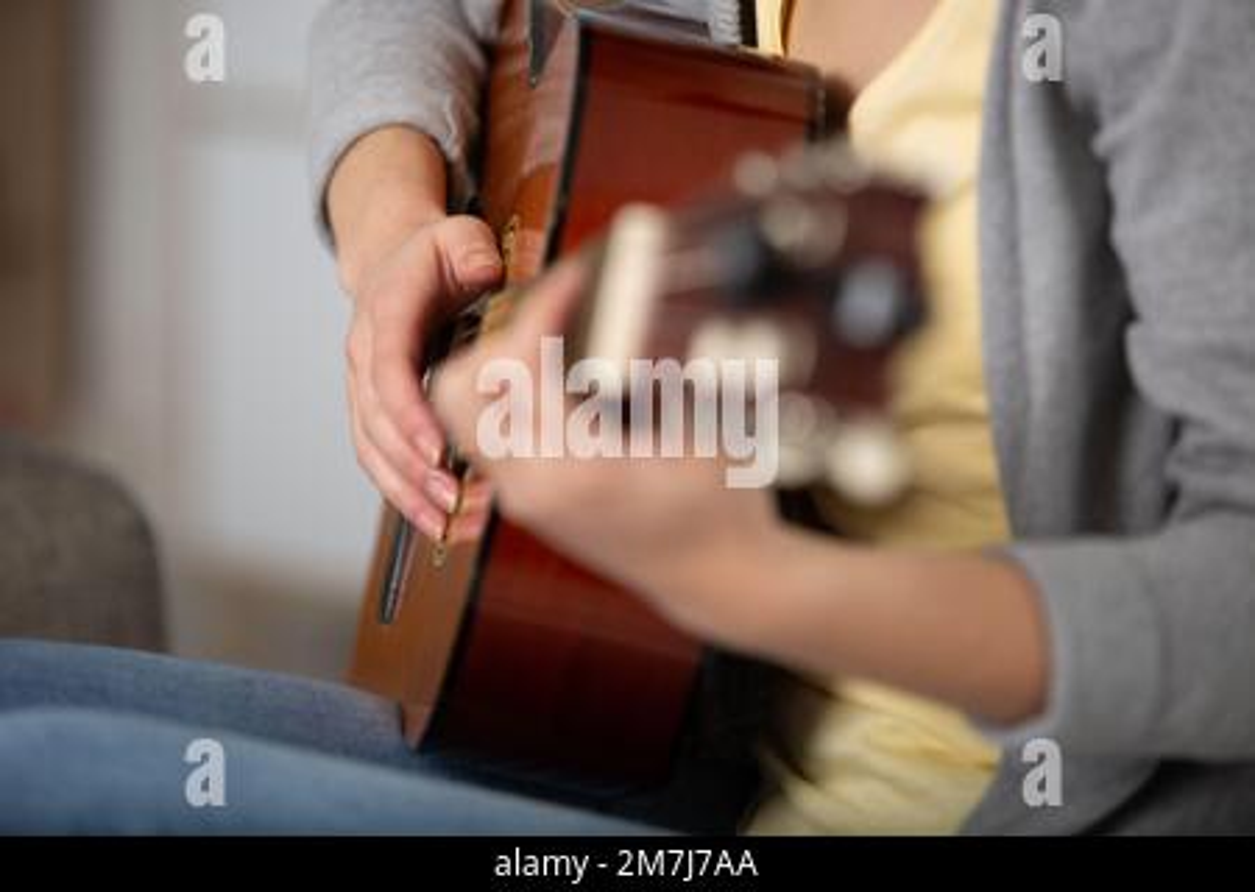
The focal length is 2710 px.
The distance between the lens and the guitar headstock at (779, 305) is 63.8 cm.
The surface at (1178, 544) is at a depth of 74.7 cm.
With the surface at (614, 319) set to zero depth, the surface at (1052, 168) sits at 13.0 cm.
